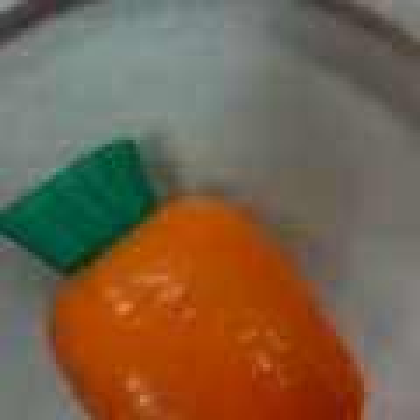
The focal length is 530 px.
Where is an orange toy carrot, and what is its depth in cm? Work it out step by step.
Location: (201, 306)
Edge pixels: (72, 381), (273, 255)
Apparent size = √((273 - 72)² + (381 - 255)²) = 237 px
Actual size ≈ 3.0 cm
Depth = focal length × actual size / apparent size = 530 × 3.0 / 237 = 6.7 cm
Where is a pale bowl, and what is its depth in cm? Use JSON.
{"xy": [288, 113], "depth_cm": 8.3}
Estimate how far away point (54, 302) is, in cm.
7.1
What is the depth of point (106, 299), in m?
0.064
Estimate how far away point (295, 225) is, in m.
0.089
